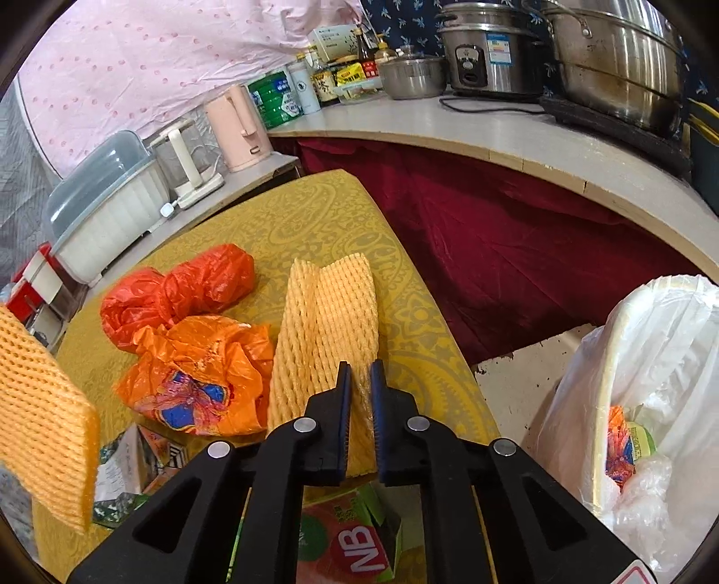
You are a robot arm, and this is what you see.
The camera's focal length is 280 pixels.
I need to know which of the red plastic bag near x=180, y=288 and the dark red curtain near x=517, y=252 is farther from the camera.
The dark red curtain

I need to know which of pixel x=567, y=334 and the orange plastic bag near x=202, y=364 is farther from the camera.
Pixel x=567, y=334

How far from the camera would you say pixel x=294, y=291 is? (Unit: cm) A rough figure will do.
17 centimetres

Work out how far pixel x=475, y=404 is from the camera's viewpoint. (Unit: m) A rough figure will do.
0.13 metres

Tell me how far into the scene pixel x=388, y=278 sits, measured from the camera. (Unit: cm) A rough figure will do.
20 centimetres

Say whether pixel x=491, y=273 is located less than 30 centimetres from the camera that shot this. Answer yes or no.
No

